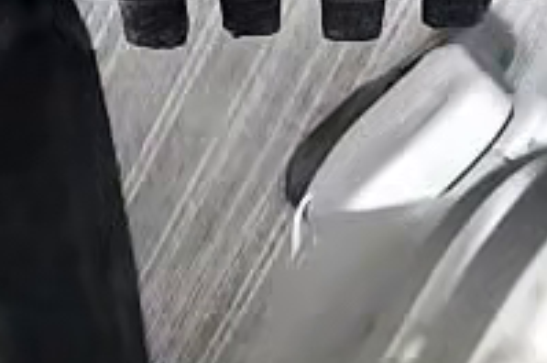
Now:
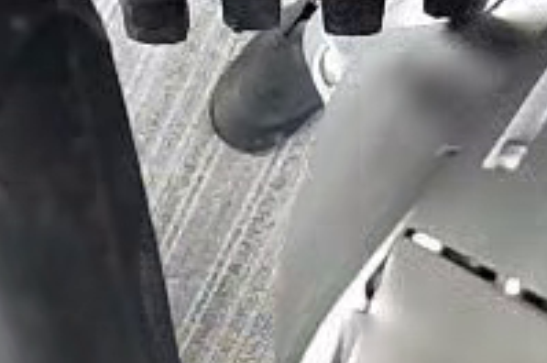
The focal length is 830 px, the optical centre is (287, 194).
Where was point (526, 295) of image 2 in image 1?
moved
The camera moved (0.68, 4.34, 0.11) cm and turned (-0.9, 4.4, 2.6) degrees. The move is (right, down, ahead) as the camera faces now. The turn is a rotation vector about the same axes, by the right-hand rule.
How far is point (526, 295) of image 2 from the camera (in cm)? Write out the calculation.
Match in image 1: it moved, so can't triangulate
Estimated depth ≈ 6.2 cm
